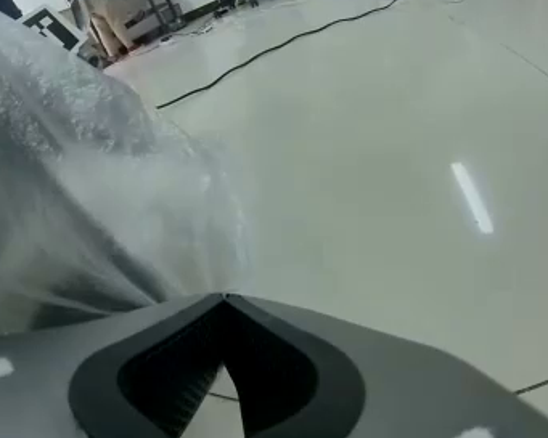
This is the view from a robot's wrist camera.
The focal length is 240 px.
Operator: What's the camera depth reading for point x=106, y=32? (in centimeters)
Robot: 197.4 cm
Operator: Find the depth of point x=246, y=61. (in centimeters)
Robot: 52.6 cm
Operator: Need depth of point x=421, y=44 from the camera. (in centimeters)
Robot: 36.6 cm
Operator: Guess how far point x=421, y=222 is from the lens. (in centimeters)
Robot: 18.6 cm
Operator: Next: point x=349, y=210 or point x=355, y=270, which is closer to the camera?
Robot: point x=355, y=270
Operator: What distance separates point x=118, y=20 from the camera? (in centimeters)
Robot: 190.9 cm
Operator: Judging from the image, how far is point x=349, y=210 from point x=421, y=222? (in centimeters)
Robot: 5.9 cm
